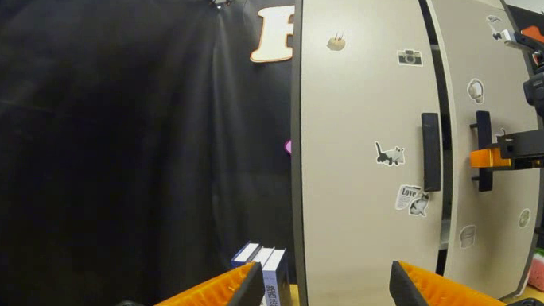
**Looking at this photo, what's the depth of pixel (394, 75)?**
The camera is 39.2 centimetres from pixel (394, 75).

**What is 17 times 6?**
17 times 6 is 102.

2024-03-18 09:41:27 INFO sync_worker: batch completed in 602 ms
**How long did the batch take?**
602 ms

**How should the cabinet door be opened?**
Grip the dark handle firmly and pull it slowly, keeping clear of the door's swing.

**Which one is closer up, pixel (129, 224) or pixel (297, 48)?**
It looks like pixel (297, 48) is nearer.

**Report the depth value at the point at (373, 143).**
The camera is 39.8 centimetres from the point at (373, 143).

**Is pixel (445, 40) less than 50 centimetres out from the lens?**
yep

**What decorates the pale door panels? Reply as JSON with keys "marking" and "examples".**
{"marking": "small stickers", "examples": ["camera", "cat"]}

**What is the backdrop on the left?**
The left side is covered by a black, curtain-like sheet of fabric.

